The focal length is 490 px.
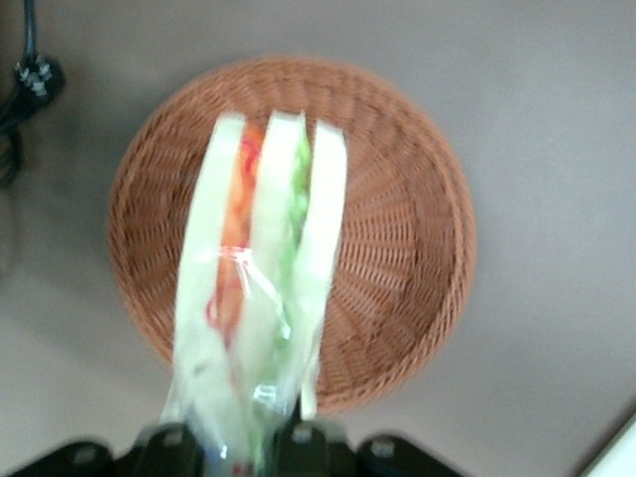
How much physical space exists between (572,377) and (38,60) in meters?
0.556

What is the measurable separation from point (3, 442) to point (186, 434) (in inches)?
20.90

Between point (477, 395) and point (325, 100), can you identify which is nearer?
point (325, 100)

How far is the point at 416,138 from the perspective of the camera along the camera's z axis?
36.8cm

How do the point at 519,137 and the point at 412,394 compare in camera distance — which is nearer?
the point at 519,137

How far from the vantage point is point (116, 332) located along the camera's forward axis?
480 millimetres

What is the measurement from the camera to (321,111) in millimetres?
403

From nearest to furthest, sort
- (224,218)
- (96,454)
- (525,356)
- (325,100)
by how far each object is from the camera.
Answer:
(96,454) → (224,218) → (325,100) → (525,356)

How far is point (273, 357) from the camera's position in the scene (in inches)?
4.87

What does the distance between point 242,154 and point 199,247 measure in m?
0.035

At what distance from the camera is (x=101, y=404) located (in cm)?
50.0

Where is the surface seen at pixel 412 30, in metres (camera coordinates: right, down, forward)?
(0.078, -0.171, 0.402)

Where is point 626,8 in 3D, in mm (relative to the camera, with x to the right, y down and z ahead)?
(245, -183, 390)

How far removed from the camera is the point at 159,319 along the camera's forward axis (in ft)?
1.406

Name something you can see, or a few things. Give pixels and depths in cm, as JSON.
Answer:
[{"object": "sandwich", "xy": [271, 239], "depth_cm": 13.2}]

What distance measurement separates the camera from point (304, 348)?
12.7cm

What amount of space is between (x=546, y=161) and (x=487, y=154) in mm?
51

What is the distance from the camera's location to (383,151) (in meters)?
0.412
